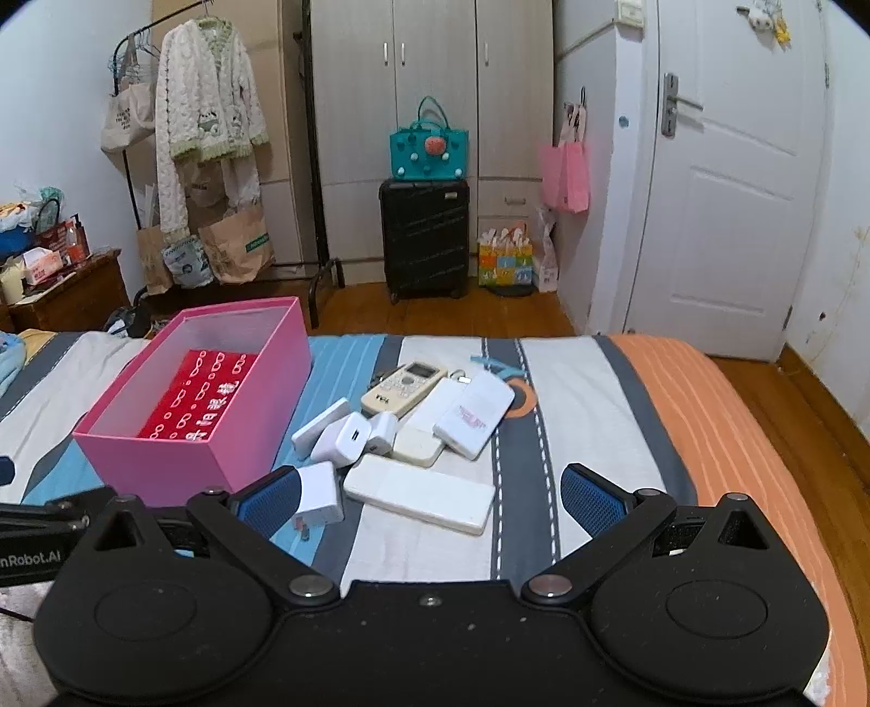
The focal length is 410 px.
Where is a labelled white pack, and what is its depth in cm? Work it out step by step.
Pixel: (473, 414)
Edge pixels: (456, 398), (495, 428)
Span in pixels = sqrt((495 - 456)^2 + (428 - 398)^2) = 49 px
Actual span: about 5.4 cm
Depth = focal length * actual span / span in pixels = 410 * 5.4 / 49 = 45.2 cm
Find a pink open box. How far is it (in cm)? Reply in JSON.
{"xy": [163, 463], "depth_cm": 30.8}
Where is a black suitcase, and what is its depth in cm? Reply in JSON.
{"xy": [424, 239], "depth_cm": 159.0}
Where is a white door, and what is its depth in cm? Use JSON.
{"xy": [728, 191], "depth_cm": 99.2}
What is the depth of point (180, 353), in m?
0.53
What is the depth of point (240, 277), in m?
1.56
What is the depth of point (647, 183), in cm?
105.2
